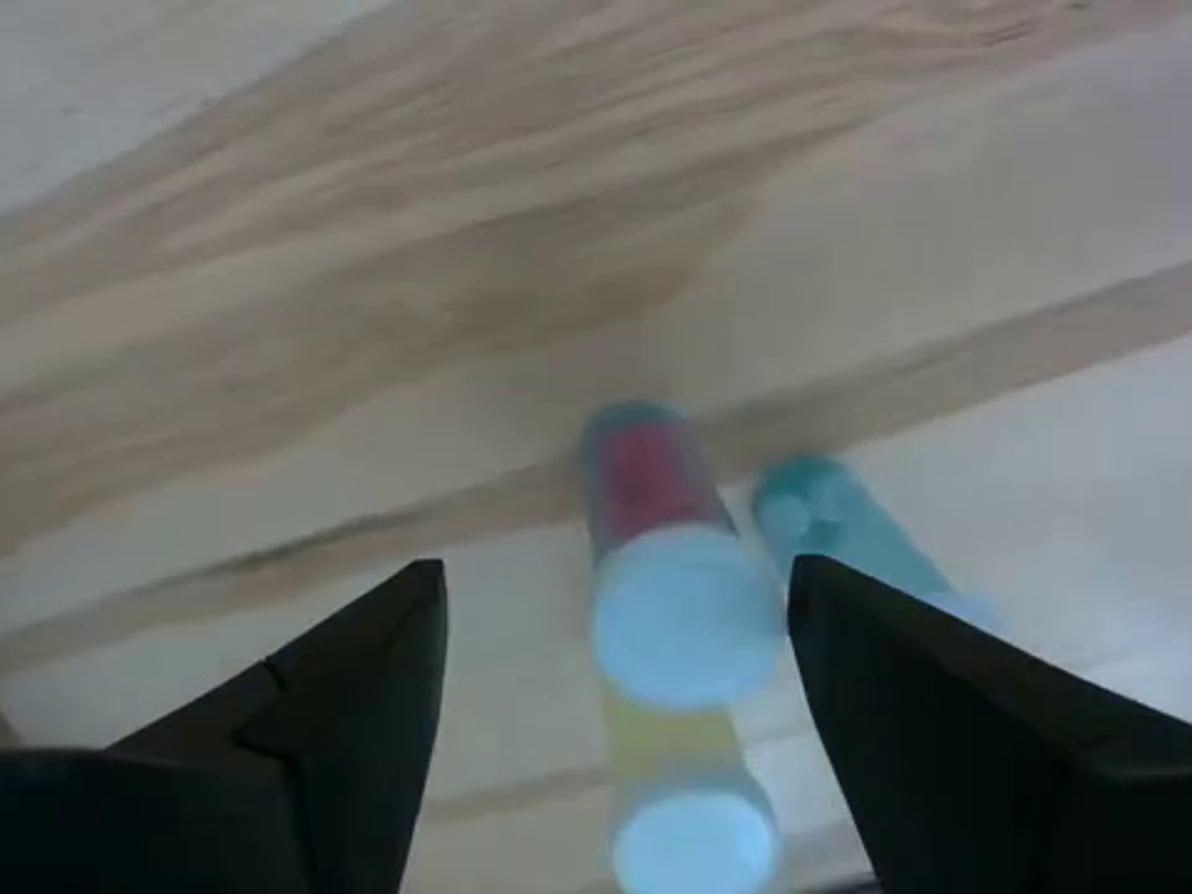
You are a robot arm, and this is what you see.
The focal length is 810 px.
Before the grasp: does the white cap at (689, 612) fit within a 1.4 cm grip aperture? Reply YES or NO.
NO
